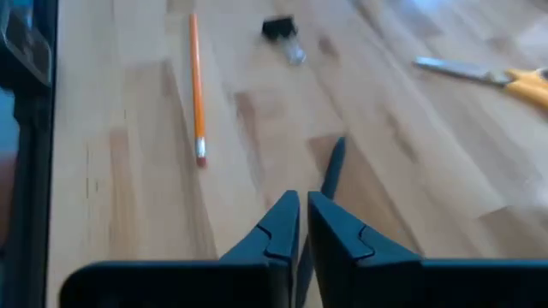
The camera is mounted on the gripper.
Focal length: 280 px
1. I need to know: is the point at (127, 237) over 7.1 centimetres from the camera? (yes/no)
Yes
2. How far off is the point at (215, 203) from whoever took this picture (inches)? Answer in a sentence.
The point at (215, 203) sits 7.6 inches from the camera.
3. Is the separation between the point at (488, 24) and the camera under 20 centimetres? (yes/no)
No
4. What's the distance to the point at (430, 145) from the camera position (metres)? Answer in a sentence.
In this image, the depth of the point at (430, 145) is roughly 0.236 metres.
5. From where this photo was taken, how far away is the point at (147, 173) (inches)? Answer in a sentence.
The point at (147, 173) lies at roughly 7.8 inches from the camera.
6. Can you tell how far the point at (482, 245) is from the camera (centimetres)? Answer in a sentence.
Measured from the camera, the point at (482, 245) is 19.5 centimetres away.
